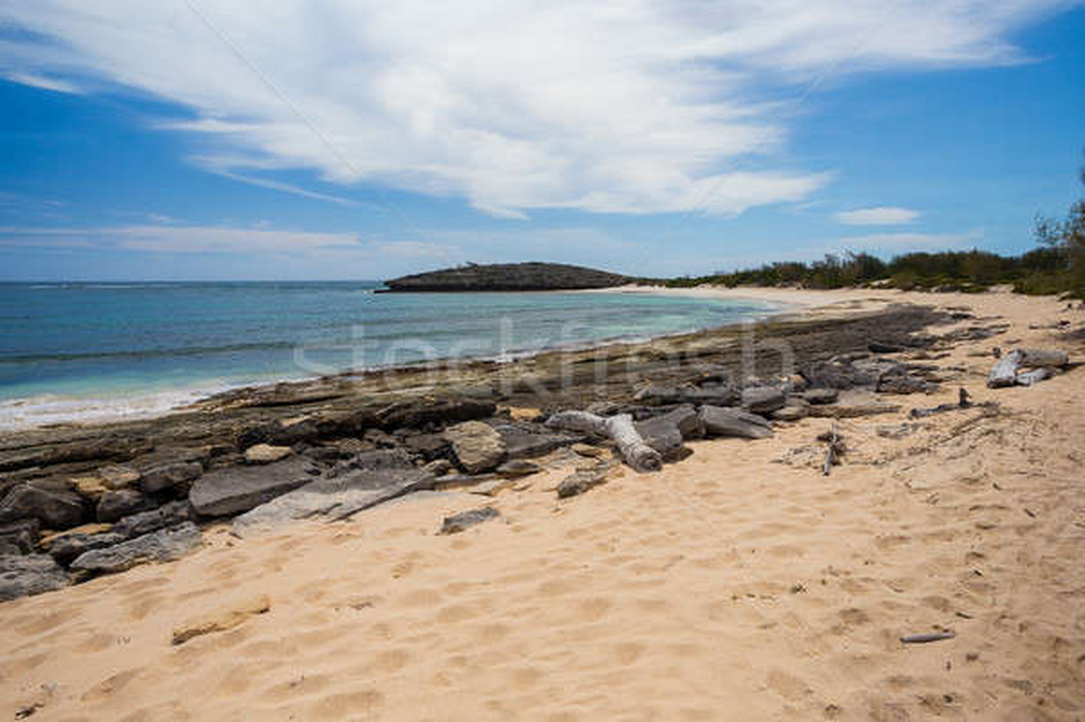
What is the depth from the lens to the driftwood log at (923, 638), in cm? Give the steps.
Edge pixels: (899, 640), (954, 635)
Physical span across the view ≈ 29.4 cm
Span in the image = √((954 - 899)² + (640 - 635)²) = 55 px
Focal length ≈ 520 px
Depth = focal length · physical span / span in the image = 520 · 29.4 / 55 = 278.0 cm
